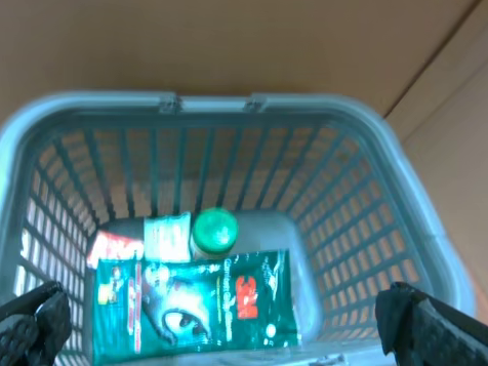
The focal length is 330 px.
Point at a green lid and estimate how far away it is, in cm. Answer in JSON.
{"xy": [214, 232], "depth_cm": 47.8}
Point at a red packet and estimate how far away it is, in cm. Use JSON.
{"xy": [115, 247], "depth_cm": 49.5}
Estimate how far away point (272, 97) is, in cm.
39.5
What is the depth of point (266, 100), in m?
0.391
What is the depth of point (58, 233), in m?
0.390
